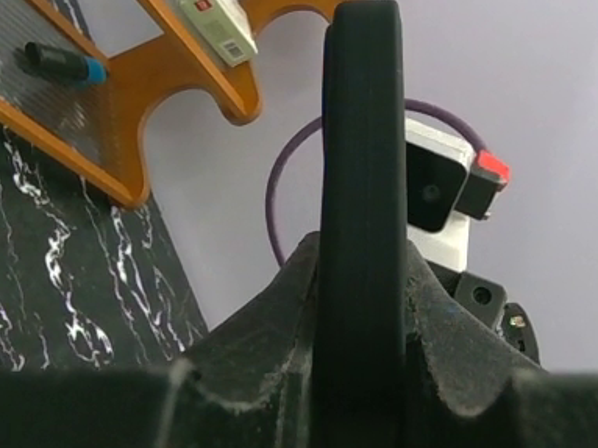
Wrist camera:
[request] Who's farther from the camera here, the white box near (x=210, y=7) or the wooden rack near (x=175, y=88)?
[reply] wooden rack
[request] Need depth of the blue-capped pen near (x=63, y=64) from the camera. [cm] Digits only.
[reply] 63.3
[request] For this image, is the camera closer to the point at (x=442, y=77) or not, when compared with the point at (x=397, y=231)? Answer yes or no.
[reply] No
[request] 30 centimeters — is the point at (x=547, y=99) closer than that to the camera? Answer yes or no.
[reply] No
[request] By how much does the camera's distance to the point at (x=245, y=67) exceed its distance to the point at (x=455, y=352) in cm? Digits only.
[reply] 60.6
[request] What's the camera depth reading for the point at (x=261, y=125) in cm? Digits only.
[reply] 81.2
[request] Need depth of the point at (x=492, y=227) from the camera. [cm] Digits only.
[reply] 76.7
